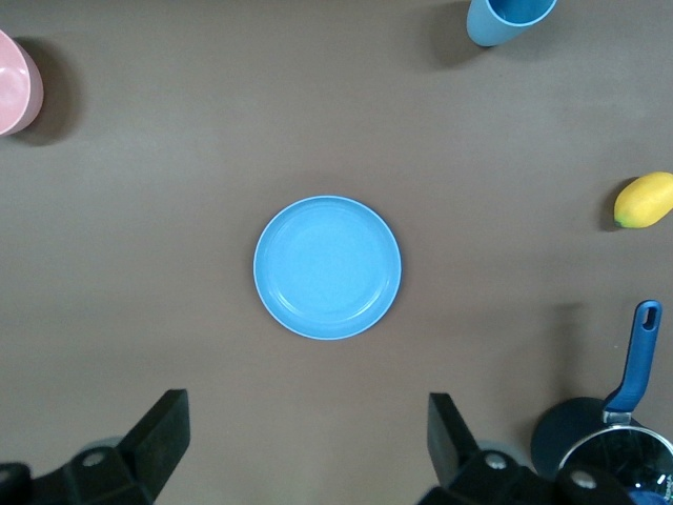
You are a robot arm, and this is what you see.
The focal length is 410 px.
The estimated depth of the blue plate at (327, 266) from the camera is 56.0 centimeters.
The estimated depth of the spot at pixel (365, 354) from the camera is 59.0 centimeters.
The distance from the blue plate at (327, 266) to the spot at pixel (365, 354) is 14.1 centimeters.
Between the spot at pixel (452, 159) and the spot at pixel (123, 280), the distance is 48.6 centimeters.
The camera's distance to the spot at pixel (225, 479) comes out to 62.5 centimeters.
